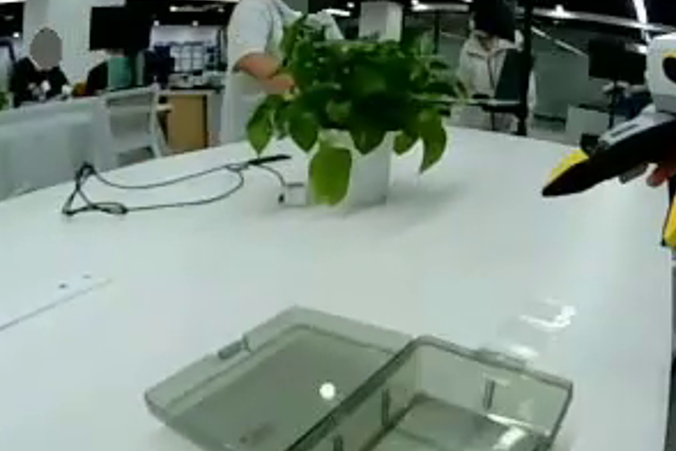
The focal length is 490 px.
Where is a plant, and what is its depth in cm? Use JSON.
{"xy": [364, 88], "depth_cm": 66.6}
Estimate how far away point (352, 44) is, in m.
0.691
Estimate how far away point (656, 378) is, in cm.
37.6
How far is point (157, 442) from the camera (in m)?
0.278
